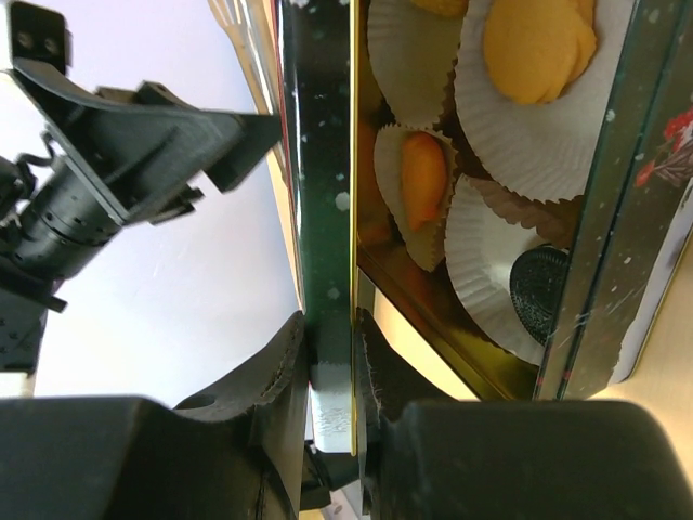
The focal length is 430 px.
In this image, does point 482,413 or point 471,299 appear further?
point 471,299

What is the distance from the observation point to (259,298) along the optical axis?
790 mm

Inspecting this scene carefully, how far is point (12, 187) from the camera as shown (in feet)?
0.931

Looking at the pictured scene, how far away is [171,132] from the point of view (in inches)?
8.97

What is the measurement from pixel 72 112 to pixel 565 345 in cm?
26.3

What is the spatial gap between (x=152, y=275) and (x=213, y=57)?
1.162 feet

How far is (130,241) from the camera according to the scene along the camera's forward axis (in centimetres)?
66.8

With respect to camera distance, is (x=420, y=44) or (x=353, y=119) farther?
(x=420, y=44)

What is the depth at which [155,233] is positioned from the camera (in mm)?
679

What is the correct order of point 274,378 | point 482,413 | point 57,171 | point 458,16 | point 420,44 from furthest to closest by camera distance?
point 57,171
point 420,44
point 458,16
point 274,378
point 482,413

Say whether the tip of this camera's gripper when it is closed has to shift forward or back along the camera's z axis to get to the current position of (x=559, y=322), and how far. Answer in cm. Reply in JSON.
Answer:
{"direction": "back", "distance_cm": 2.0}

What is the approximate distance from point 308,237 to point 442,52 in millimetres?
154

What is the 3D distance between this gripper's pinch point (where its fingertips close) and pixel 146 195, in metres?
0.151

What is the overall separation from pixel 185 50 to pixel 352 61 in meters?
0.636

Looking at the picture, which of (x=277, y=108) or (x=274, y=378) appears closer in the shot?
(x=274, y=378)

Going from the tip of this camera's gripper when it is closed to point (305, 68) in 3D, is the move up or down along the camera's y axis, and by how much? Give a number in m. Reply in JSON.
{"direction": "up", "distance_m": 0.059}

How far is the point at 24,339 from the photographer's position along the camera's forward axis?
0.311m

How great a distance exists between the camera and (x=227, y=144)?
23.1cm

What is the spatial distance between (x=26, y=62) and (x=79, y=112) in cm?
3.9

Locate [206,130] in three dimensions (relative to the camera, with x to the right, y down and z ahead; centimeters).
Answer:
(-7.5, -7.0, 22.6)

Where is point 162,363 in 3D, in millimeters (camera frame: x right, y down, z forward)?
(-330, 178, 758)

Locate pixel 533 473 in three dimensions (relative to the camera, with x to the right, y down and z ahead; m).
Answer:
(0.013, 0.015, 0.030)

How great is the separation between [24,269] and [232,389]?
304 millimetres

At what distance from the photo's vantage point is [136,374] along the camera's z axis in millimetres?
744

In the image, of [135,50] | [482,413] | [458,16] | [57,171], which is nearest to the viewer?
[482,413]

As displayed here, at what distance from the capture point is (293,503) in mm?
87

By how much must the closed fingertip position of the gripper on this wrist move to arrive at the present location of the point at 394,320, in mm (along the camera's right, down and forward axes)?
(45, 30, 224)
